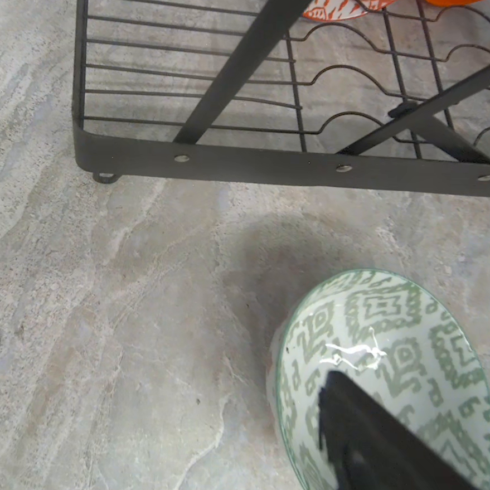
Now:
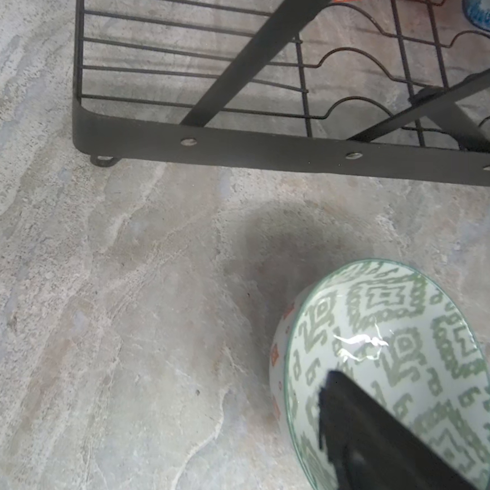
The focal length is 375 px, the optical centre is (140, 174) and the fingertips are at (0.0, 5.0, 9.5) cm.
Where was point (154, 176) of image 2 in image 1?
[154, 191]
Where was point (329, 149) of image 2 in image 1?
[319, 162]
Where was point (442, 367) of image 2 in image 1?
[442, 377]
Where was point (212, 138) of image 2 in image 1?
[204, 154]
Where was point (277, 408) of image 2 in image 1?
[274, 418]
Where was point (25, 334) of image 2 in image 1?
[31, 342]
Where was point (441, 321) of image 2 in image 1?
[438, 331]
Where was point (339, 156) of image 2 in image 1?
[329, 169]
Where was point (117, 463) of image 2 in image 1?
[119, 469]
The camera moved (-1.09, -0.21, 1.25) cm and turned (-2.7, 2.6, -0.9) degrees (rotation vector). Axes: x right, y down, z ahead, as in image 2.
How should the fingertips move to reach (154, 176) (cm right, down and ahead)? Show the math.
In image 1: (154, 191)
Lens distortion: small
With the camera's turn undone = (154, 191) rotated by (2.7, -2.6, 0.9) degrees = (137, 173)
Parallax in x = 137 - 154 = -17 px
Pixels from centre = 137 - 140 = -3 px
Depth = (focal length · move right - pixels from centre · move ahead) / parallax = (375 · (-1.09) - (-3) · 1.25) / (-17) = (-408.75 - (-3.75)) / (-17) = -405 / (-17) = 23.8 cm
Right of the camera = (x - centre x) · depth / focal length = (154 - 140) · 23.8 / 375 = 0.9 cm
Down from the camera = (y - centre y) · depth / focal length = (176 - 174) · 23.8 / 375 = 0.1 cm
Offset = (right, down, depth) - fingertips = (0.9, 0.1, 23.8) - (0.0, 5.0, 9.5) = (0.9, -4.9, 14.3) cm
Between the fingers? no
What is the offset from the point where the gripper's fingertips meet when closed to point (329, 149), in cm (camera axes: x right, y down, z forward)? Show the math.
In image 1: (319, 162)
Lens distortion: small
With the camera's turn undone = (319, 162) rotated by (2.7, -2.6, 0.9) degrees = (299, 147)
Parallax in x = 299 - 329 = -30 px
Pixels from centre = 299 - 140 = 159 px
Depth = (focal length · move right - pixels from centre · move ahead) / parallax = (375 · (-1.09) - 159 · 1.25) / (-30) = (-408.75 - 198.75) / (-30) = -607.5 / (-30) = 20.2 cm
Right of the camera = (x - centre x) · depth / focal length = (329 - 140) · 20.2 / 375 = 10.2 cm
Down from the camera = (y - centre y) · depth / focal length = (149 - 174) · 20.2 / 375 = -1.3 cm
Offset = (right, down, depth) - fingertips = (10.2, -1.3, 20.2) - (0.0, 5.0, 9.5) = (10.2, -6.3, 10.7) cm
Between the fingers? no
